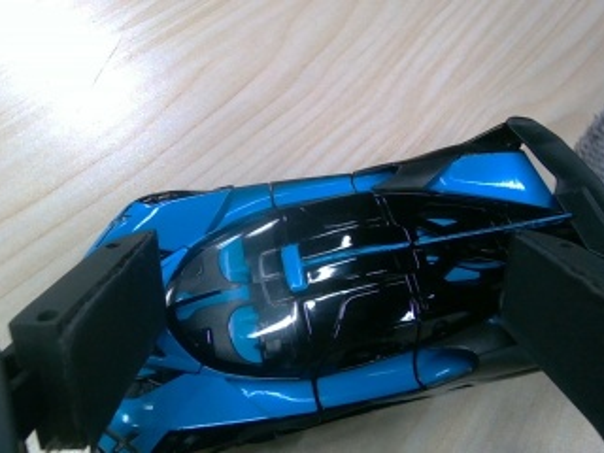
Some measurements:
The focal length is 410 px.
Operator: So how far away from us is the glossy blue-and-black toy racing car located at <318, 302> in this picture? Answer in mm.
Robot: 92 mm.
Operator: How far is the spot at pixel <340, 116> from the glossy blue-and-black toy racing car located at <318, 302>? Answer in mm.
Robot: 97 mm.
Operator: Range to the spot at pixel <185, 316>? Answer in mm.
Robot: 98 mm.
